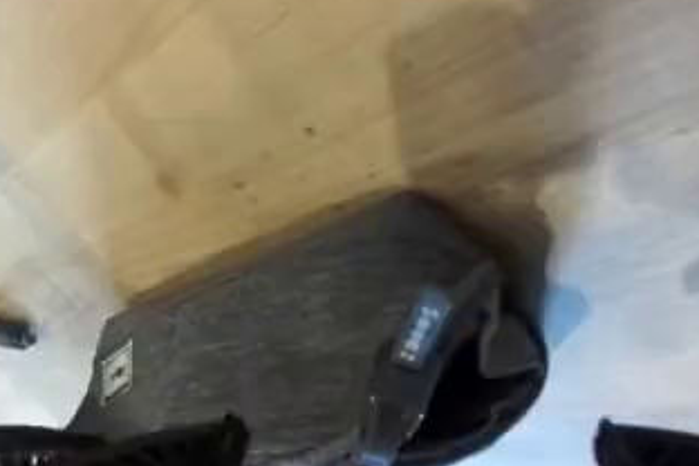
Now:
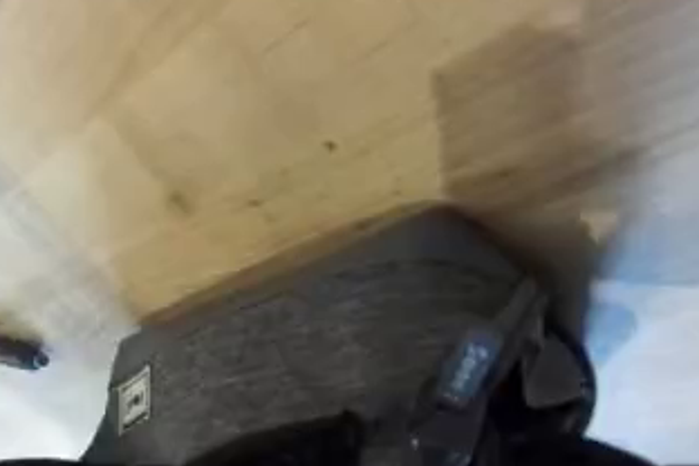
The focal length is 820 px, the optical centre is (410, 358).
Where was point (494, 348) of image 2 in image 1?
[445, 310]
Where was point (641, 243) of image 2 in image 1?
[592, 228]
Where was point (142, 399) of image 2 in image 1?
[124, 371]
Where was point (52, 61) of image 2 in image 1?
[53, 45]
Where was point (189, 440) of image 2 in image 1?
[167, 403]
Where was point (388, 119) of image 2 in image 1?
[363, 106]
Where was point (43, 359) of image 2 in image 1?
[31, 338]
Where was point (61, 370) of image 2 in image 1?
[48, 349]
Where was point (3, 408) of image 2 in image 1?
out of view
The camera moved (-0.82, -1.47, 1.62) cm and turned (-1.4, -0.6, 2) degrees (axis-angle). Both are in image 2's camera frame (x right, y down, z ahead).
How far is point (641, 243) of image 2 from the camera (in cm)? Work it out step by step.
Same point in image 1: (592, 228)
Lens distortion: small
Corrected for the turn = (592, 228) rotated by (1.4, 0.6, -2) degrees = (597, 201)
Shift in x = 597 − 641 = -44 px
Pixels from centre = 597 − 410 = 187 px
Depth = (focal length × move right − pixels from centre × move ahead) ÷ shift = (820 × (-0.82) − 187 × 1.62) ÷ (-44) = (-672.4 − 302.94) ÷ (-44) = -975.34 ÷ (-44) = 22.2 cm
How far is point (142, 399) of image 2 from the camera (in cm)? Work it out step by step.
Same point in image 1: (124, 371)
Lens distortion: small
Corrected for the turn = (124, 371) rotated by (1.4, 0.6, -2) degrees = (134, 361)
Shift in y = 361 − 399 = -38 px
Pixels from centre = 361 − 358 = 3 px
Depth = (focal length × move down − pixels from centre × move ahead) ÷ shift = (820 × (-1.47) − 3 × 1.62) ÷ (-38) = (-1205.4 − 4.86) ÷ (-38) = -1210.26 ÷ (-38) = 31.8 cm
